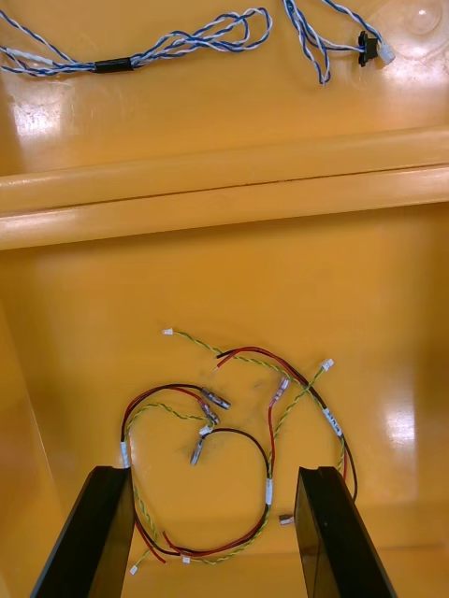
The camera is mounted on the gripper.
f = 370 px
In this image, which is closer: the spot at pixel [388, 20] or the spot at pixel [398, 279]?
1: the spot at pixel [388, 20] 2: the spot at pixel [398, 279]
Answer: 1
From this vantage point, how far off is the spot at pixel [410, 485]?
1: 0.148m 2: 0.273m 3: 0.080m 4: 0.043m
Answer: 2
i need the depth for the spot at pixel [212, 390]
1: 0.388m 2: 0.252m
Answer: 2
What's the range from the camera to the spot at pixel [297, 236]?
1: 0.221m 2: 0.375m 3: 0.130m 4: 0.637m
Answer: 1
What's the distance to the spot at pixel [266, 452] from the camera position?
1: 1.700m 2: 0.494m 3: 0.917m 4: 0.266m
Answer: 4
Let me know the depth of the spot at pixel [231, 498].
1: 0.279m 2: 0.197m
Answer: 1
